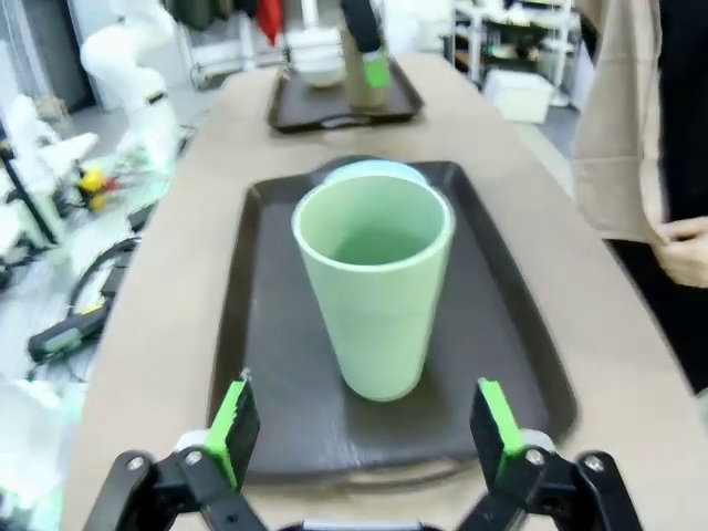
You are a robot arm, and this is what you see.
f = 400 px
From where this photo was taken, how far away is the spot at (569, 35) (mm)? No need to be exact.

Around 2457 mm.

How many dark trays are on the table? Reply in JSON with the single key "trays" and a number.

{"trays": 2}

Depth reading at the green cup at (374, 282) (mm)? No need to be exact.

Around 202 mm.

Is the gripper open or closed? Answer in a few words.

It is open.

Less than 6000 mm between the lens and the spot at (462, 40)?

Yes.

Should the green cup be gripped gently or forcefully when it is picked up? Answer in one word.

Gently

